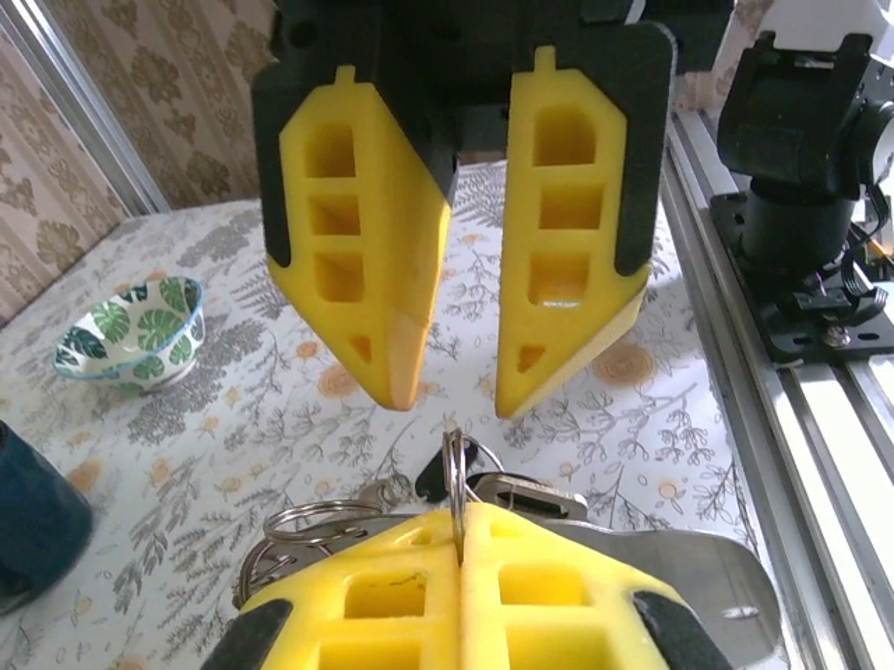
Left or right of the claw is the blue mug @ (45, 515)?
left
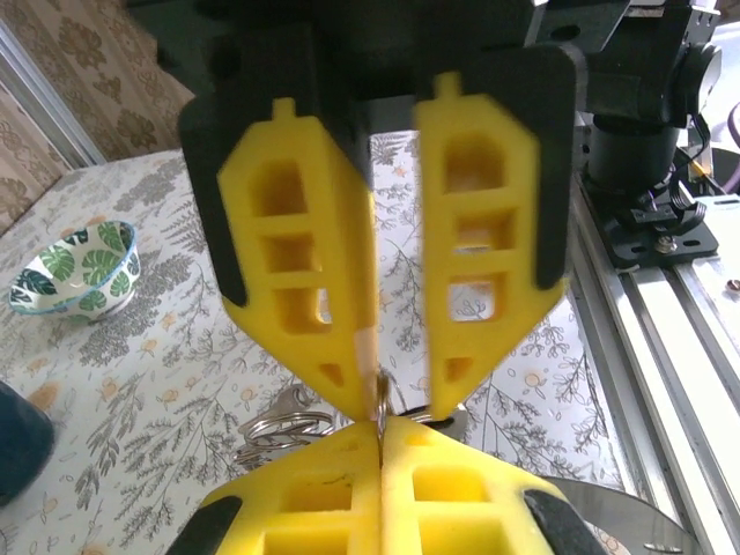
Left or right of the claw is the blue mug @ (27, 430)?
left
